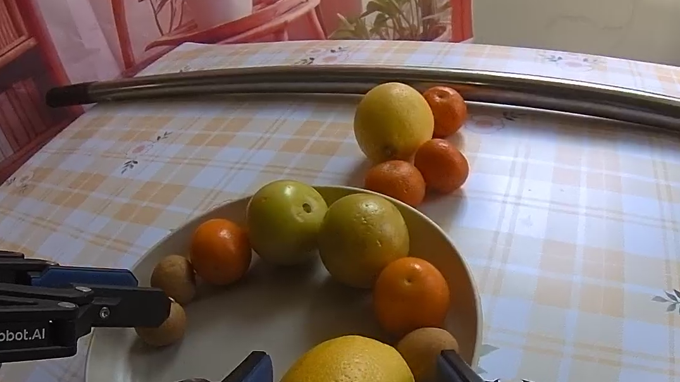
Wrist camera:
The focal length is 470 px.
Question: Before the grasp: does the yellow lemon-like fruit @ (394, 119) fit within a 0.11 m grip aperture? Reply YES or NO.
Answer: YES

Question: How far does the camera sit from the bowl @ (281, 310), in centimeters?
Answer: approximately 24.8 cm

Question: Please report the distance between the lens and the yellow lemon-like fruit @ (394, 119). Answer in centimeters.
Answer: approximately 29.7 cm

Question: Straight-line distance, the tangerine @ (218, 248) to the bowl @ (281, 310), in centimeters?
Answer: approximately 4.8 cm

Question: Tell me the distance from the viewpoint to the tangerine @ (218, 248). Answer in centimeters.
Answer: approximately 25.0 cm

